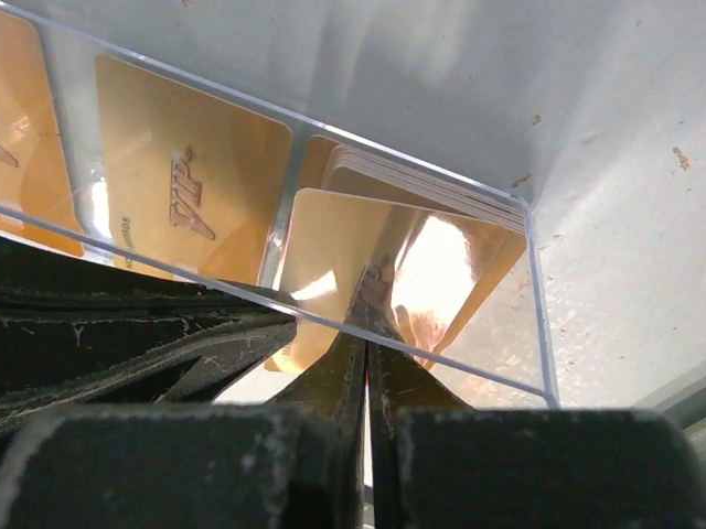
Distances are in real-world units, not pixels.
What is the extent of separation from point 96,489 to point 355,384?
0.06 metres

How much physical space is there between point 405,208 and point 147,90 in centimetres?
7.6

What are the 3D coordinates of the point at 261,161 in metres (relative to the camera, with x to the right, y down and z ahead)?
(-0.025, -0.029, 0.133)

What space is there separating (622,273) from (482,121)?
6.5 centimetres

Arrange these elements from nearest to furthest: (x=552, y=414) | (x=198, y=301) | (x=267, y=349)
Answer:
(x=552, y=414) → (x=198, y=301) → (x=267, y=349)

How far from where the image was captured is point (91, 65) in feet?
0.42

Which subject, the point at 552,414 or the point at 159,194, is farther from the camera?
the point at 159,194

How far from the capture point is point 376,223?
13.0 cm

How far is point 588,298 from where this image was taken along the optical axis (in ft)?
0.48

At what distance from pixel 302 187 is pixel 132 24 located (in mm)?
58

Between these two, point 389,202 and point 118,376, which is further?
point 389,202

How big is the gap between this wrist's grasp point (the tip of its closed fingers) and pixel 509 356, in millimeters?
62

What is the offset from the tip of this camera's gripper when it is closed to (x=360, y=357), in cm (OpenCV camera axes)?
(-0.3, 0.3, -4.5)

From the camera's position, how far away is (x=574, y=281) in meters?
0.14

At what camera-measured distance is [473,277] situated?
133mm

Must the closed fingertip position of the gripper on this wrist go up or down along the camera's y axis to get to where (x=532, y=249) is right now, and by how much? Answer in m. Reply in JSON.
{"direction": "up", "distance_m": 0.022}

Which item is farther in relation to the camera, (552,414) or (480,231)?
(480,231)

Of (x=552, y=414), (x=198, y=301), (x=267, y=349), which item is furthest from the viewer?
(x=267, y=349)

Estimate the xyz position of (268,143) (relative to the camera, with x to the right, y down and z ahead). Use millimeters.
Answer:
(-23, -33, 130)

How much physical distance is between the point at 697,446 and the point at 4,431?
0.673 ft

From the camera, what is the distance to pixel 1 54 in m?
0.13

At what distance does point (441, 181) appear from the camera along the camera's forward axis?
0.419 feet

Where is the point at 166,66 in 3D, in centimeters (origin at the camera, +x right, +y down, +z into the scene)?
(-4.8, -5.1, 12.4)

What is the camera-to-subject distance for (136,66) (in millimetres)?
126

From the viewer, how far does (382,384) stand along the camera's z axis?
88 millimetres

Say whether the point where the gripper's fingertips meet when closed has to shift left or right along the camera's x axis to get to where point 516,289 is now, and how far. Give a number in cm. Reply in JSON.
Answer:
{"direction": "right", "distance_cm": 4.7}

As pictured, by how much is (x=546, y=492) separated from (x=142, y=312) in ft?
0.30
